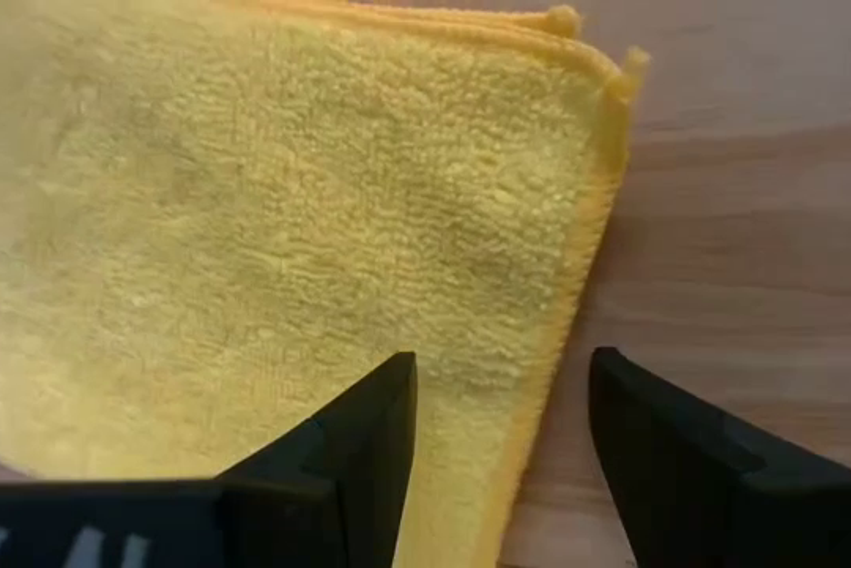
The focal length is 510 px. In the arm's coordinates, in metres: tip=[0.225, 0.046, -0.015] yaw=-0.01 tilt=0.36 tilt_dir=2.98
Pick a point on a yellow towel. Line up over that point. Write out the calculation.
Yellow towel: pixel (279, 190)
Spot straight below the gripper: (508, 372)
Gap right in the picture ~ -0.054 m
Gap up in the picture ~ 0.036 m
Picture right, in the arm's axes = (cos(yaw), sin(yaw)) = (cos(-0.01), sin(-0.01)) = (1.000, -0.010)
Picture up, in the arm's axes = (-sin(yaw), cos(yaw)) = (0.010, 1.000)
Move = gap right * picture right + gap up * picture up = -0.054 * (1.000, -0.010) + 0.036 * (0.010, 1.000) = (-0.054, 0.037) m
Goal = tip + move = (0.225, 0.046) + (-0.054, 0.037) = (0.171, 0.083) m
Distance to move = sqrt((-0.054)**2 + 0.037**2) = 0.065 m
Lined up before the move (within 0.02 m)? 0.065 >= 0.02, so no
